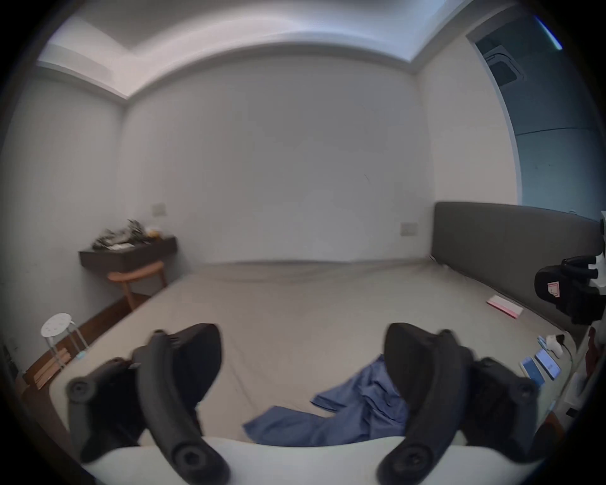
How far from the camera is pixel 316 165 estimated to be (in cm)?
125.5

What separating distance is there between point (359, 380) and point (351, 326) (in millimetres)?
253

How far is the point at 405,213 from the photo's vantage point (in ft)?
4.380

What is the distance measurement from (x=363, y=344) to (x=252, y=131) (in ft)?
4.928

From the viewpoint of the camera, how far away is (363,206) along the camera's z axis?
1321 mm

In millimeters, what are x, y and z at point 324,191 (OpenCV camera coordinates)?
(156, -384, 1295)

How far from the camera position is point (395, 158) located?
4.089 ft

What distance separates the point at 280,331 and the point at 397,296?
595 millimetres

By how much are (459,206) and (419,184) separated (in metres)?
0.416

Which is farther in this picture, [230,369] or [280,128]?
[280,128]

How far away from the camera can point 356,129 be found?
3.930ft

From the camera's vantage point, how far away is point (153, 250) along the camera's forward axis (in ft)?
3.423

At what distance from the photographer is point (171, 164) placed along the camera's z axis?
3.933 ft

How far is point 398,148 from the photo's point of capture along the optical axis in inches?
48.40

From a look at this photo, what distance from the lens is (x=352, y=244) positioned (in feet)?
4.515

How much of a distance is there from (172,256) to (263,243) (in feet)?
2.986

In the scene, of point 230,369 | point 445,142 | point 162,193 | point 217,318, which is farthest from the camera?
point 162,193

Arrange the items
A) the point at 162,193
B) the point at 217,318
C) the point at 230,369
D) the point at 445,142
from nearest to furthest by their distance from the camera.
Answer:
the point at 230,369 → the point at 217,318 → the point at 445,142 → the point at 162,193

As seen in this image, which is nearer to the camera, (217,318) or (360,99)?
(217,318)

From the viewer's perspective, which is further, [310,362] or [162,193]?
[162,193]

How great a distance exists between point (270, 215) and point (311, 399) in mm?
1188

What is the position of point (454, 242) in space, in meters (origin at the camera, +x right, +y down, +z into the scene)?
(1.150, -0.005, 1.056)

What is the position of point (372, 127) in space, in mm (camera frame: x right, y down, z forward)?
(563, -946, 1192)
